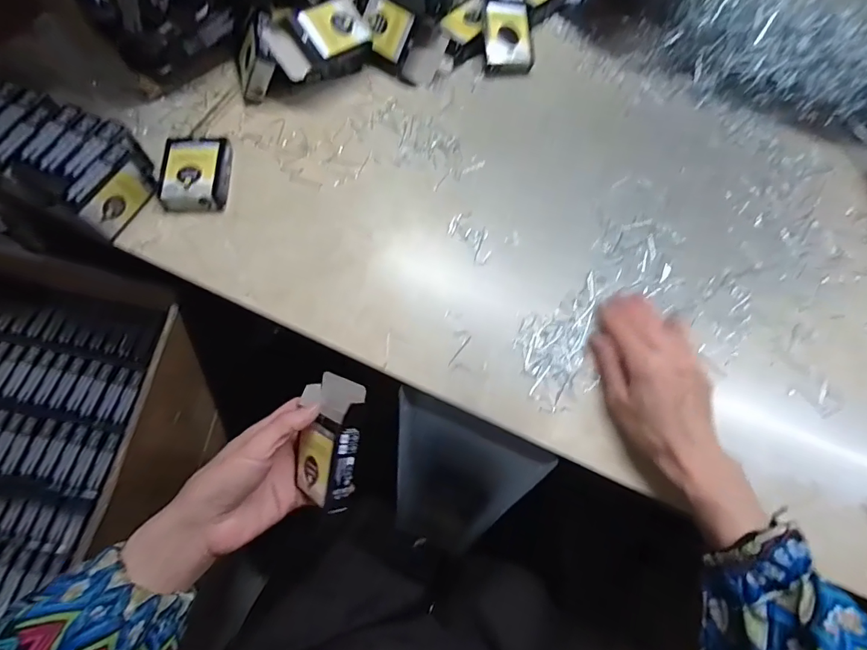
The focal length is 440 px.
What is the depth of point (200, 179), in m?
0.42
